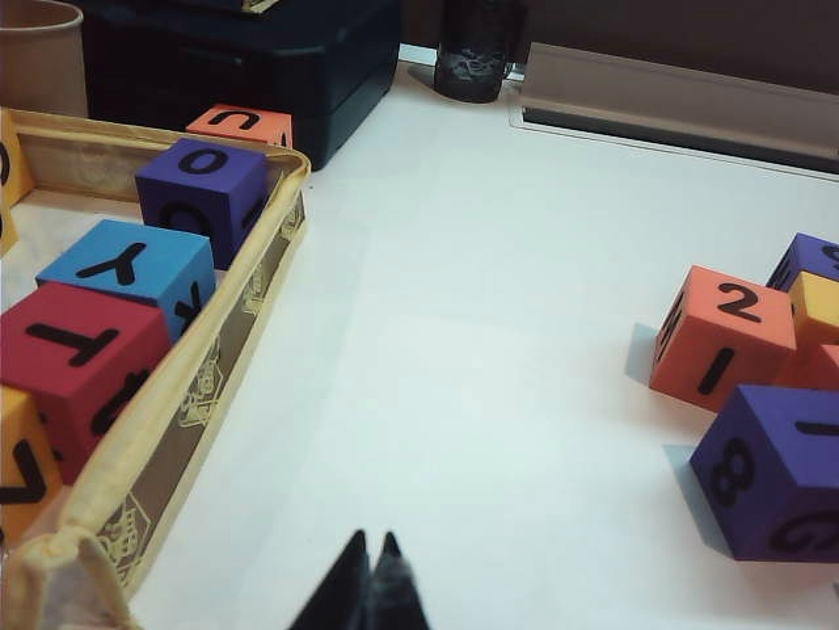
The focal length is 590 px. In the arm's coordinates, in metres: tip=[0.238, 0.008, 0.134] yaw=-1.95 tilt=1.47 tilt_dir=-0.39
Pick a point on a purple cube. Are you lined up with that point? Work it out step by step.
Purple cube: pixel (774, 470)
Going straight down, the gripper lands: below the picture
Offset right in the picture: about 0.143 m
Offset up in the picture: about 0.093 m
Picture right, in the arm's axes = (cos(yaw), sin(yaw)) = (cos(-1.95), sin(-1.95)) = (-0.370, -0.929)
Picture up, in the arm's axes = (-sin(yaw), cos(yaw)) = (0.929, -0.370)
Move = offset right * picture right + offset up * picture up = 0.143 * (-0.370, -0.929) + 0.093 * (0.929, -0.370) = (0.033, -0.167) m
Target = tip + move = (0.238, 0.008) + (0.033, -0.167) = (0.271, -0.159) m
Length of the move = sqrt(0.033^2 + (-0.167)^2) = 0.170 m
Lined up (within 0.02 m)? 0.170 >= 0.02, so no
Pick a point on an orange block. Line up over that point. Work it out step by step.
Orange block: pixel (720, 339)
Going straight down, the gripper lands: below the picture
Offset right in the picture: about 0.153 m
Offset up in the picture: about 0.171 m
Picture right, in the arm's axes = (cos(yaw), sin(yaw)) = (cos(-1.95), sin(-1.95)) = (-0.370, -0.929)
Picture up, in the arm's axes = (-sin(yaw), cos(yaw)) = (0.929, -0.370)
Move = offset right * picture right + offset up * picture up = 0.153 * (-0.370, -0.929) + 0.171 * (0.929, -0.370) = (0.102, -0.205) m
Target = tip + move = (0.238, 0.008) + (0.102, -0.205) = (0.340, -0.197) m
Length of the move = sqrt(0.102^2 + (-0.205)^2) = 0.229 m
Lined up before the move (within 0.02 m)? 0.229 >= 0.02, so no
